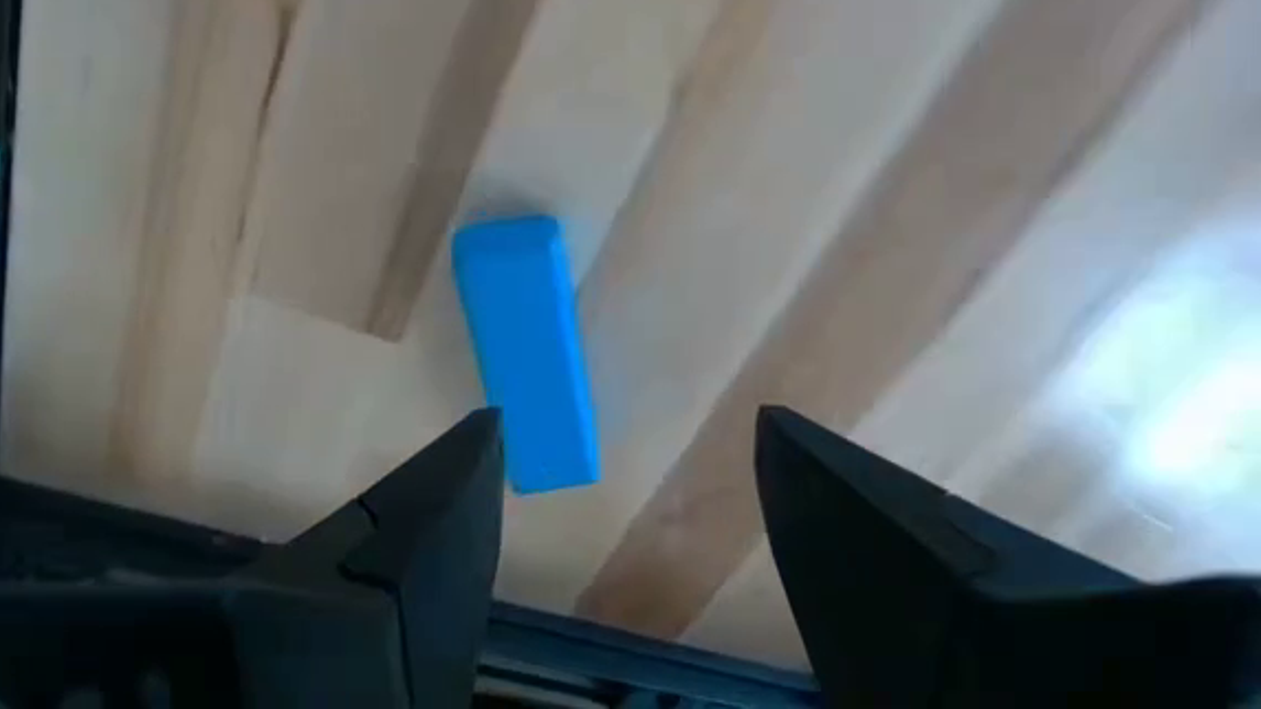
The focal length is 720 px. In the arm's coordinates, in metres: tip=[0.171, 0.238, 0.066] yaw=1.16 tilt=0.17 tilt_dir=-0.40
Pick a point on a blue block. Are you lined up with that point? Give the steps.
Blue block: at (509, 254)
Where the gripper would land: (615, 237)
Gap right in the picture ~ -0.025 m
Gap up in the picture ~ 0.001 m
Picture right, in the arm's axes = (cos(yaw), sin(yaw)) = (cos(1.16), sin(1.16)) = (0.399, 0.917)
Picture up, in the arm's axes = (-sin(yaw), cos(yaw)) = (-0.917, 0.399)
Move = gap right * picture right + gap up * picture up = -0.025 * (0.399, 0.917) + 0.001 * (-0.917, 0.399) = (-0.011, -0.023) m
Goal = tip + move = (0.171, 0.238) + (-0.011, -0.023) = (0.160, 0.215) m
Length of the move = sqrt((-0.011)**2 + (-0.023)**2) = 0.025 m
Lined up (within 0.02 m)? 0.025 >= 0.02, so no
